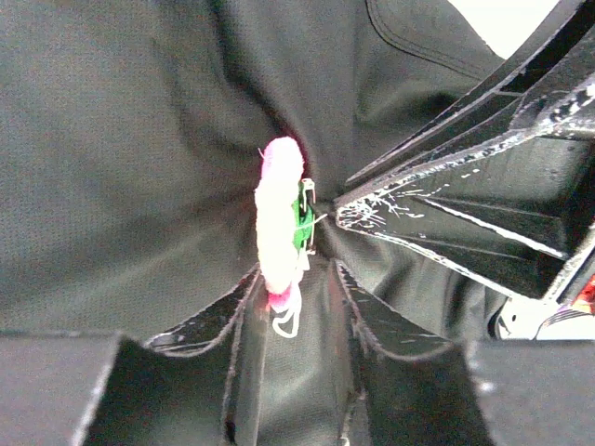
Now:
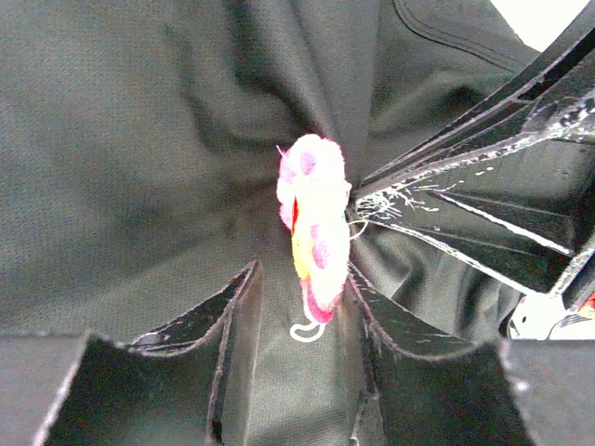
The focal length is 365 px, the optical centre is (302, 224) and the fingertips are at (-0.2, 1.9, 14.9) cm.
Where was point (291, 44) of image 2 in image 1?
[268, 49]
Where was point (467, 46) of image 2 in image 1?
[439, 59]
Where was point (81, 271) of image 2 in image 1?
[74, 268]
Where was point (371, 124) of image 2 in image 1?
[349, 129]
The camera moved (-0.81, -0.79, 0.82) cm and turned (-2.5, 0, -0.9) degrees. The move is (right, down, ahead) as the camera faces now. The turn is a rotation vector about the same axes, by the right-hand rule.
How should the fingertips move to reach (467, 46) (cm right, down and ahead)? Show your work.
Match in image 1: (439, 59)
Lens distortion: small
Corrected for the turn = (439, 59) rotated by (2.5, 0, 0.9) degrees = (445, 42)
Disparity in x = 445 - 467 = -22 px
Pixels from centre = 445 - 302 = 143 px
Depth = (focal length · move right - pixels from centre · move ahead) / disparity = (365 · (-0.81) - 143 · 0.82) / (-22) = (-295.65 - 117.26) / (-22) = -412.91 / (-22) = 18.8 cm
Right of the camera ≈ 8.6 cm
Down from the camera ≈ -9.3 cm
From the fingertips = (right, down, depth) - fingertips = (8.6, -9.3, 18.8) - (-0.2, 1.9, 14.9) = (8.8, -11.2, 3.9) cm
If I closed now, would that point be between the fingertips? no
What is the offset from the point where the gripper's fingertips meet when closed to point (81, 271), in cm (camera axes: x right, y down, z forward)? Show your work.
Match in image 1: (74, 268)
Lens distortion: small
Corrected for the turn = (74, 268) rotated by (2.5, 0, 0.9) degrees = (74, 248)
Disparity in y = 248 - 271 = -23 px
Pixels from centre = 248 - 224 = 24 px
Depth = (focal length · move down - pixels from centre · move ahead) / disparity = (365 · (-0.79) - 24 · 0.82) / (-23) = (-288.35 - 19.68) / (-23) = -308.03 / (-23) = 13.4 cm
Right of the camera = (x - centre x) · depth / focal length = (81 - 302) · 13.4 / 365 = -8.1 cm
Down from the camera = (y - centre y) · depth / focal length = (271 - 224) · 13.4 / 365 = 1.7 cm
From the fingertips = (right, down, depth) - fingertips = (-8.1, 1.7, 13.4) - (-0.2, 1.9, 14.9) = (-7.9, -0.2, -1.5) cm
If I closed now, would that point be between the fingertips? no
